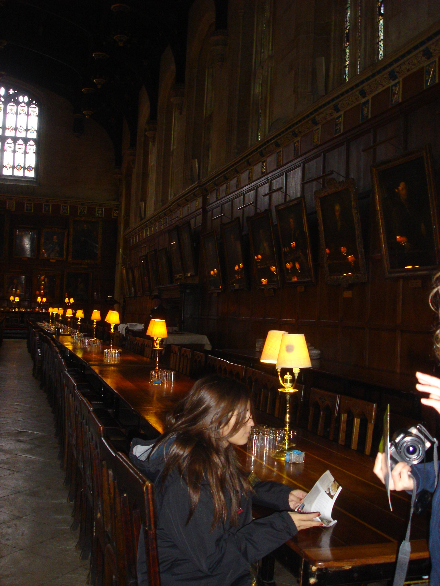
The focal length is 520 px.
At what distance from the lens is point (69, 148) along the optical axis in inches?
917

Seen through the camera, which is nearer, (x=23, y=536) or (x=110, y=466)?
(x=110, y=466)

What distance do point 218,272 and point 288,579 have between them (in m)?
7.48

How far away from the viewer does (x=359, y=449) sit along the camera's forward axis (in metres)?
4.77

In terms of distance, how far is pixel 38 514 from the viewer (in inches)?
141

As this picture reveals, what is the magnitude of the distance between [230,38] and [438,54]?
21.8ft

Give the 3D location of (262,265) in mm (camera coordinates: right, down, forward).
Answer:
(677, -445, 8273)

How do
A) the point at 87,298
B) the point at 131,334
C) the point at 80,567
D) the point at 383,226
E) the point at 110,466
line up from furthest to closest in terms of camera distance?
the point at 87,298, the point at 131,334, the point at 383,226, the point at 80,567, the point at 110,466

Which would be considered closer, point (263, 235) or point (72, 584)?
point (72, 584)

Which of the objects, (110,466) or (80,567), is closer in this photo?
(110,466)

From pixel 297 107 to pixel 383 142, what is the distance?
2.28 metres

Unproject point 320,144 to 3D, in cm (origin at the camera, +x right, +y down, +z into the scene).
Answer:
(136, -201, 703)

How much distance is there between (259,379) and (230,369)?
80 cm

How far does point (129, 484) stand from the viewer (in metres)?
1.59

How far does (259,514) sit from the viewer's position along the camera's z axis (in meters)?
1.86

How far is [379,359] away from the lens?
5727 millimetres

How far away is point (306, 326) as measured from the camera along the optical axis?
7.26 m

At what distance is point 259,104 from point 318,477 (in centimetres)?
891

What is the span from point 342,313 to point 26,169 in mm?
20226

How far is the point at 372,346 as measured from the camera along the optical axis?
19.1 ft

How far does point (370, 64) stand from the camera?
20.4 feet

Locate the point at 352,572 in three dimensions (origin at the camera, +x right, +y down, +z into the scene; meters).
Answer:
(0.38, 0.80, 1.49)

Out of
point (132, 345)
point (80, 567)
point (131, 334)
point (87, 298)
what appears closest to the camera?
point (80, 567)
